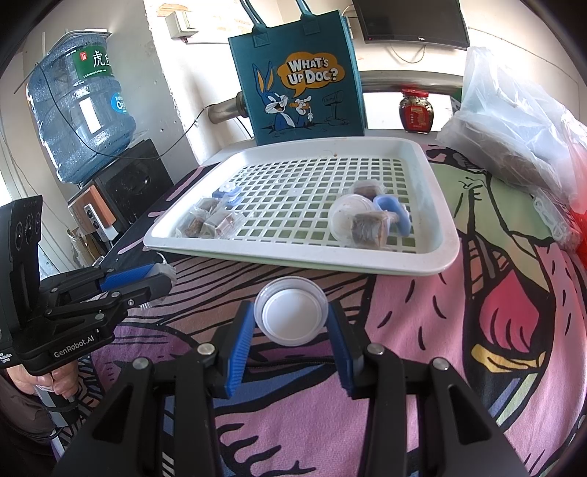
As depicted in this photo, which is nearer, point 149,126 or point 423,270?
point 423,270

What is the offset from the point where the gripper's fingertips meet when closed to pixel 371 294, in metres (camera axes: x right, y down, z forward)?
(0.057, -0.003, 0.024)

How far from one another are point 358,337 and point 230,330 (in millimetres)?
55

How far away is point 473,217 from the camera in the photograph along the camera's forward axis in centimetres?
17.7

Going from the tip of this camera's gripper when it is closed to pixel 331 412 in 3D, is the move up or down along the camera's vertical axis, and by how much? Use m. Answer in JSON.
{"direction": "down", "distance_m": 0.056}

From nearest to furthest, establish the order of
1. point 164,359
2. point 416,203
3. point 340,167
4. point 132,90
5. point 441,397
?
point 441,397, point 164,359, point 416,203, point 340,167, point 132,90

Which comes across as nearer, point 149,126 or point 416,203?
point 416,203

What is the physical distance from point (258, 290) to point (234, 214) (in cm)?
8.5

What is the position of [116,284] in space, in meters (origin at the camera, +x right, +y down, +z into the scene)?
(-0.150, 0.031, 0.149)

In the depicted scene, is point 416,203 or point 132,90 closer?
point 416,203

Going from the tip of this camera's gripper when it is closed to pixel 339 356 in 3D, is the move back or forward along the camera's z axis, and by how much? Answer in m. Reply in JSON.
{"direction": "back", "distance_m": 0.046}

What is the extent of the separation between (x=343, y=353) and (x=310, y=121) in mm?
472

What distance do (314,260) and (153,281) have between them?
0.121 meters

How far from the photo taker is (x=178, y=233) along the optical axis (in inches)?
9.08

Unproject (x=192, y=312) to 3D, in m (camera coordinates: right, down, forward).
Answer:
(-0.087, 0.057, 0.178)

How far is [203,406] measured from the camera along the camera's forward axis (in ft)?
0.161

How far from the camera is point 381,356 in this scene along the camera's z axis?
0.234 feet

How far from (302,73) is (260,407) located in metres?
0.526

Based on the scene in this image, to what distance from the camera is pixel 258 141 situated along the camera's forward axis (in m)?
0.488

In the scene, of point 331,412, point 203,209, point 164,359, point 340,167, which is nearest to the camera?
point 331,412

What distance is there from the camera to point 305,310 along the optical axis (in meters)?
0.127

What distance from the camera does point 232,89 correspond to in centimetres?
61.8

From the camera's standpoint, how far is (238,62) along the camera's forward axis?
0.356m

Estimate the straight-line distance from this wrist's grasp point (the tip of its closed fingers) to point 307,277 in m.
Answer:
0.052

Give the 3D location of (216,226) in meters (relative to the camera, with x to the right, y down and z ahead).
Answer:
(-0.072, -0.021, 0.210)

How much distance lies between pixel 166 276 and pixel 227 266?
0.065 metres

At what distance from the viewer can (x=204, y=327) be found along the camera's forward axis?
0.539 feet
